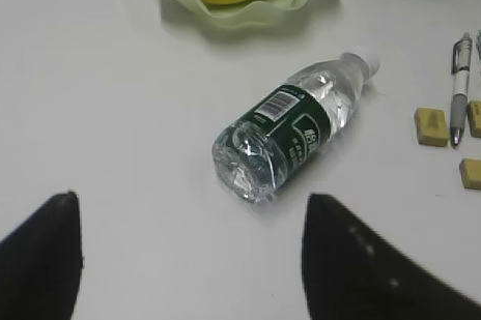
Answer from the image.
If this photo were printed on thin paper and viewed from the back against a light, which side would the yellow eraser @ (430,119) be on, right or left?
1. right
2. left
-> 2
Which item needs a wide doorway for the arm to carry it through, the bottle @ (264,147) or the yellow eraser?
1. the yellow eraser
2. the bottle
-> 2
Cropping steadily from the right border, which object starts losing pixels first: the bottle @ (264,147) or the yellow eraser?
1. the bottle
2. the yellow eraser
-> 2
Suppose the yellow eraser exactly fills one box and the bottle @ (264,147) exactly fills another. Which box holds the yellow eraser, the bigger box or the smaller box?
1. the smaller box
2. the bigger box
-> 1
